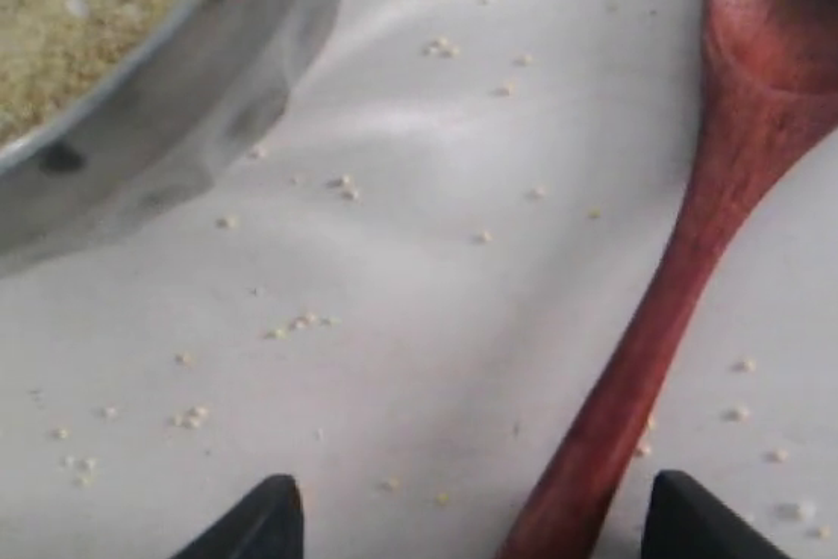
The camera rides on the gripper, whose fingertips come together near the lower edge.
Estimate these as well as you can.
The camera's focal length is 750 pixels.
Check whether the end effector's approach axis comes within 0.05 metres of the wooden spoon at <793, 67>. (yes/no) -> no
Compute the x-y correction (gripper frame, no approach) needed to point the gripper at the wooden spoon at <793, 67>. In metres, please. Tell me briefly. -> Move the gripper 0.053 metres right and 0.069 metres up.
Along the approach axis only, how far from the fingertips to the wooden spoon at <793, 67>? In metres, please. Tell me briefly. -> Close to 0.032 metres.
